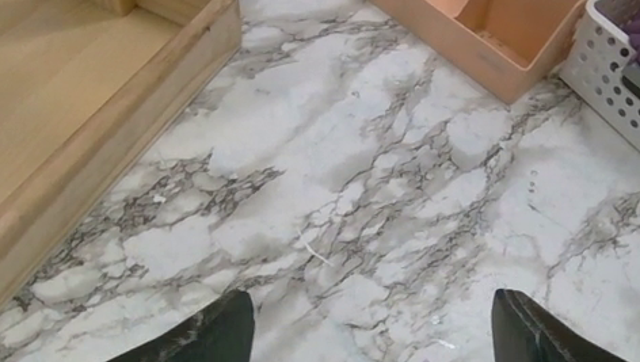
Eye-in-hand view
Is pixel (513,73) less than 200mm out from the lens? Nope
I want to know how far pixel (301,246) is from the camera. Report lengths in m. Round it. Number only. 0.43
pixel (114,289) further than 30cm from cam Yep
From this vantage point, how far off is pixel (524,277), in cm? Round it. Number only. 42
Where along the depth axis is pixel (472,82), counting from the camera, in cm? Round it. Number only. 54
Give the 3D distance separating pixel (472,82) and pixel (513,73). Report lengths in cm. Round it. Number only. 5
